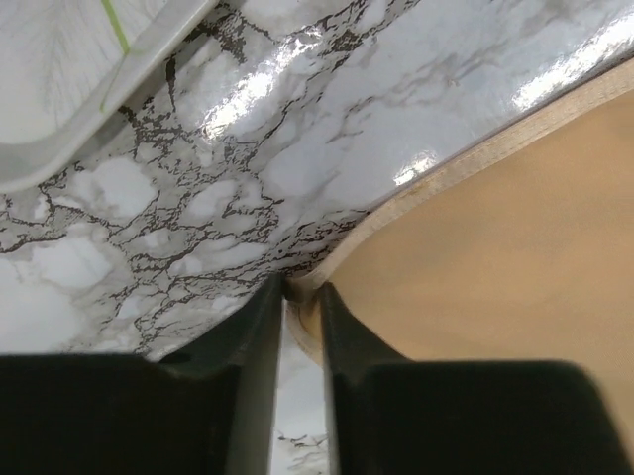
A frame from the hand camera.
In this photo, of the surface at (257,438) and the surface at (206,206), the one closer to the camera is the surface at (257,438).
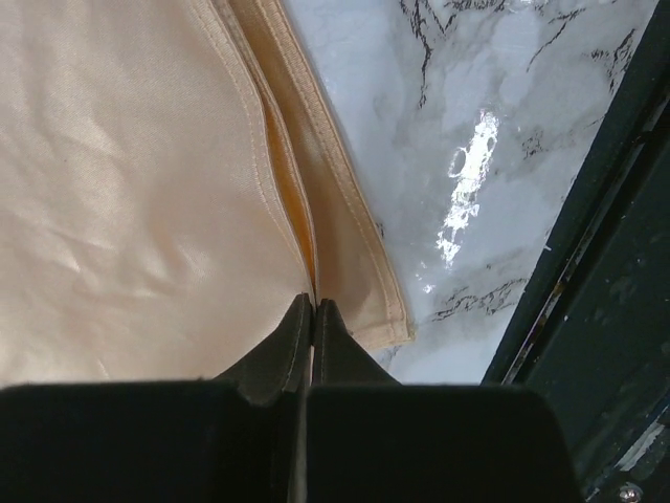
In this photo, of the surface at (534,37) and the surface at (482,180), the one closer to the camera is the surface at (534,37).
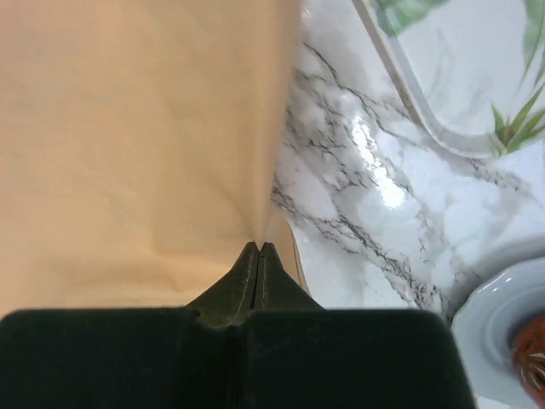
In this photo, of the surface at (272,118) and the surface at (349,304), the one closer to the camera is the surface at (272,118).
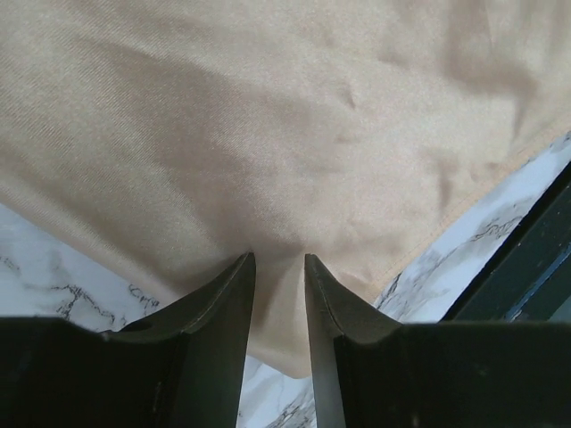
In this photo, of the surface at (243,411) and the surface at (67,21), the one closer to the camera is the surface at (67,21).
